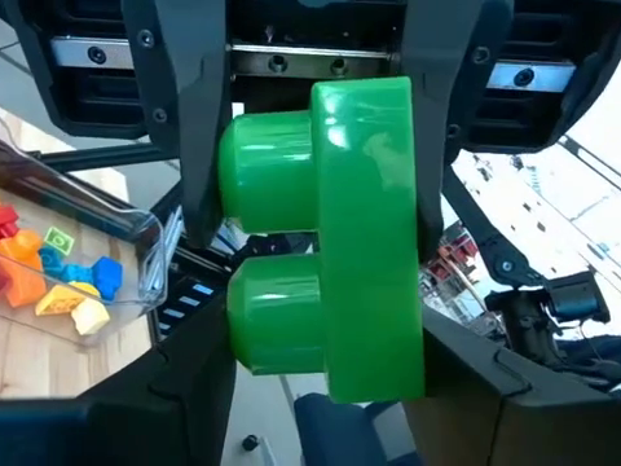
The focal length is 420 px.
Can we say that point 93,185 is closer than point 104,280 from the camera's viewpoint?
No

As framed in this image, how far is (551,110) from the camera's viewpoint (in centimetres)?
15.2

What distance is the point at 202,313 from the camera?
0.295 feet

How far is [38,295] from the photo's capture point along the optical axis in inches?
16.43

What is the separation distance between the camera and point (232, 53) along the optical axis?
11.9 cm

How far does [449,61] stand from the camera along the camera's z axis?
0.109m

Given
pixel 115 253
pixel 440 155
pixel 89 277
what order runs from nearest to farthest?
1. pixel 440 155
2. pixel 89 277
3. pixel 115 253

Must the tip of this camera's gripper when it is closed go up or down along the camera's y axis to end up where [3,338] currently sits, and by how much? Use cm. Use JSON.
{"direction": "down", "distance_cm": 8.4}

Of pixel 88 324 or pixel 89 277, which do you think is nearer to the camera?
pixel 88 324

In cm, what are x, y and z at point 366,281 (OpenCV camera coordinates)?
(1.1, 0.9, 8.2)

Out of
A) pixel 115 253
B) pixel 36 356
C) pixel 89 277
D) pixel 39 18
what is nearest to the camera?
pixel 39 18

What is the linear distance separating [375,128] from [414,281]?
0.030m

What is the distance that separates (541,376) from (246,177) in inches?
2.42

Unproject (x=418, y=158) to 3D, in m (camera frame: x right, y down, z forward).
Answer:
(0.023, -0.016, 0.094)

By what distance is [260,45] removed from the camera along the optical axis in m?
0.122

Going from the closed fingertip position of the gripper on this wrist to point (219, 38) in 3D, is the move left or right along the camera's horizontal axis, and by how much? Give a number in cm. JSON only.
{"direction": "left", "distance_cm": 2.4}

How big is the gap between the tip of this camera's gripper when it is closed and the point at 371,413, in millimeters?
1732

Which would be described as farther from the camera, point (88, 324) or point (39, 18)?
point (88, 324)

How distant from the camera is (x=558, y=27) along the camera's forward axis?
13.7cm

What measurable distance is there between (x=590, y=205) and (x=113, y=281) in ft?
13.135

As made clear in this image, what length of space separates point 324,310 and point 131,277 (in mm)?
581

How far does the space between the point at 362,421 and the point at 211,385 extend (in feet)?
5.499

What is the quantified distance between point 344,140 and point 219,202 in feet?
0.098

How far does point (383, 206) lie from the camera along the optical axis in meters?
0.081

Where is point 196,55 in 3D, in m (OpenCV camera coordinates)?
(-0.028, -0.044, 0.102)

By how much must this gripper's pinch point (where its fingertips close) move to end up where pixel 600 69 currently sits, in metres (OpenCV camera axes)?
(0.087, -0.070, 0.025)

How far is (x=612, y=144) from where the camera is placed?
338.3 centimetres
